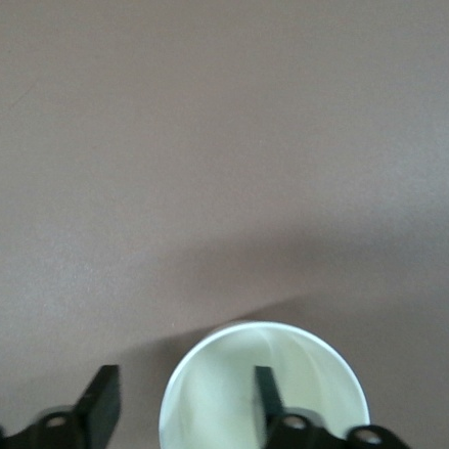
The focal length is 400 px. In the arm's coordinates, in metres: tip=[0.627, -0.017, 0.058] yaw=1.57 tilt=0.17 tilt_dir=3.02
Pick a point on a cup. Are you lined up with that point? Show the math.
Cup: at (221, 410)
Going straight down, the gripper lands at: (187, 382)
Offset right in the image ~ 0.017 m
Offset up in the image ~ -0.020 m
Image right, in the arm's axes = (cos(yaw), sin(yaw)) = (cos(1.57), sin(1.57)) = (0.001, 1.000)
Image up, in the arm's axes = (-sin(yaw), cos(yaw)) = (-1.000, 0.001)
Move = offset right * image right + offset up * image up = 0.017 * (0.001, 1.000) + (-0.020) * (-1.000, 0.001) = (0.020, 0.017) m
New position = tip + move = (0.627, -0.017) + (0.020, 0.017) = (0.647, 0.000) m
Distance to move = sqrt(0.020**2 + 0.017**2) = 0.026 m
Lined up (within 0.02 m)? 0.026 >= 0.02, so no
